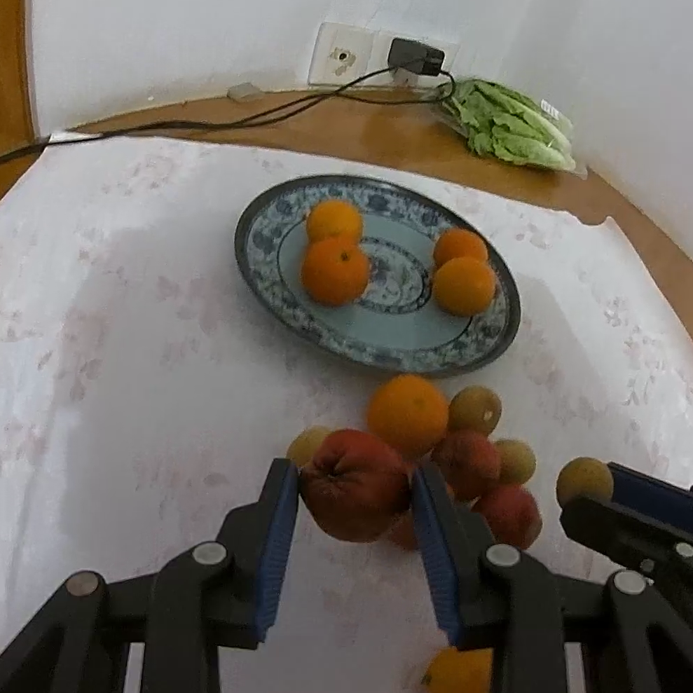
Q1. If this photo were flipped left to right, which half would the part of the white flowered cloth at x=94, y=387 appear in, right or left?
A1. right

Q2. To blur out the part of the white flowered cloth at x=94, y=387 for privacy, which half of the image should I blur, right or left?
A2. left

